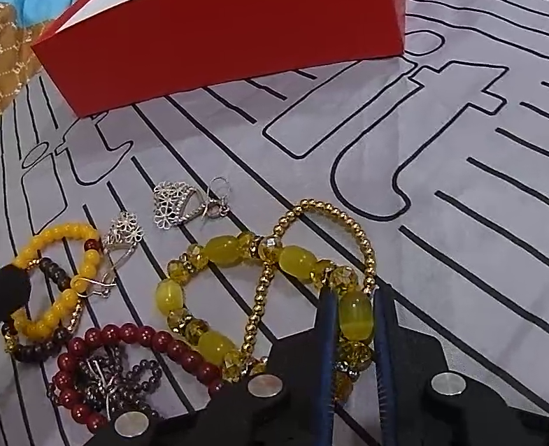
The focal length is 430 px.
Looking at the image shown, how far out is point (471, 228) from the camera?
0.426ft

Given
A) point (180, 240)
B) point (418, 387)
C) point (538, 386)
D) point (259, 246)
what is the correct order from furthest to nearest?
point (180, 240) → point (259, 246) → point (538, 386) → point (418, 387)

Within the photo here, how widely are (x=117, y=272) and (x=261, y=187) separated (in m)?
0.073

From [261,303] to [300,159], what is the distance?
0.211ft

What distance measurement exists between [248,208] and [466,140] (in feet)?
0.291

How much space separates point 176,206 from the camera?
0.619ft

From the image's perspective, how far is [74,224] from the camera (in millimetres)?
205

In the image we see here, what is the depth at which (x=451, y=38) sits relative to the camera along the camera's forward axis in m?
0.190

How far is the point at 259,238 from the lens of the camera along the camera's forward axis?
6.22 inches

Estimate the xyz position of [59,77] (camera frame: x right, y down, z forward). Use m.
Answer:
(-0.148, -0.092, 0.254)

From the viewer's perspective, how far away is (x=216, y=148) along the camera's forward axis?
0.201 m

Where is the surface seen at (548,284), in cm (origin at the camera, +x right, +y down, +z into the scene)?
(7.9, 2.0, 10.8)

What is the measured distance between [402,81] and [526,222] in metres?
0.092

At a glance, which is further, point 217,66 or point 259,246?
point 217,66

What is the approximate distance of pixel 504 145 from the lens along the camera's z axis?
0.465 feet

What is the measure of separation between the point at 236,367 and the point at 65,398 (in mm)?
64

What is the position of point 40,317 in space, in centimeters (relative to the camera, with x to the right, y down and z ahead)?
(-11.5, 4.6, 18.5)

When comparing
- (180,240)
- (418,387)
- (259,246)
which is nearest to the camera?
(418,387)

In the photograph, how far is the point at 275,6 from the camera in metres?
0.186

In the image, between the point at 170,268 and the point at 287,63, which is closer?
the point at 170,268

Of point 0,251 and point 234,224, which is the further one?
point 0,251

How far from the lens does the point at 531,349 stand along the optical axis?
0.330 ft

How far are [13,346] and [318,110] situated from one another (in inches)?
7.23
